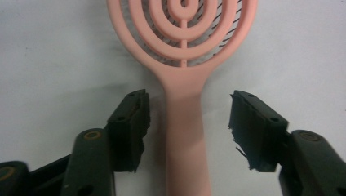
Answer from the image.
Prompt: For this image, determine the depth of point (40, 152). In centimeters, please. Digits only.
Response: 11.2

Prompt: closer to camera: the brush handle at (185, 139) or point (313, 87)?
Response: brush handle at (185, 139)

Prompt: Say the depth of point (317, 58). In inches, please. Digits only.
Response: 5.2

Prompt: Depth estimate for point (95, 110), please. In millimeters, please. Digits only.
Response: 114

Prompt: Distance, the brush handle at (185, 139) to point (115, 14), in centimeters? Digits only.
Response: 6.3

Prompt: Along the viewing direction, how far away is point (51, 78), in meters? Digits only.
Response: 0.108

